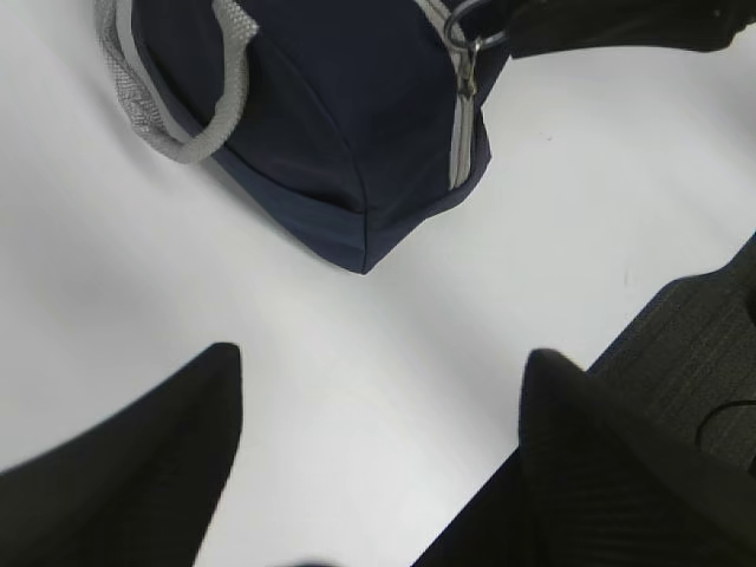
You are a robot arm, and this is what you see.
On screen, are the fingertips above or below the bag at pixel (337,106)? Below.
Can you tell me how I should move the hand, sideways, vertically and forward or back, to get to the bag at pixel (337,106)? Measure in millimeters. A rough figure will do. Left 18 mm, up 50 mm and forward 122 mm.
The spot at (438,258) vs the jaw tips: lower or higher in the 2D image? Higher.
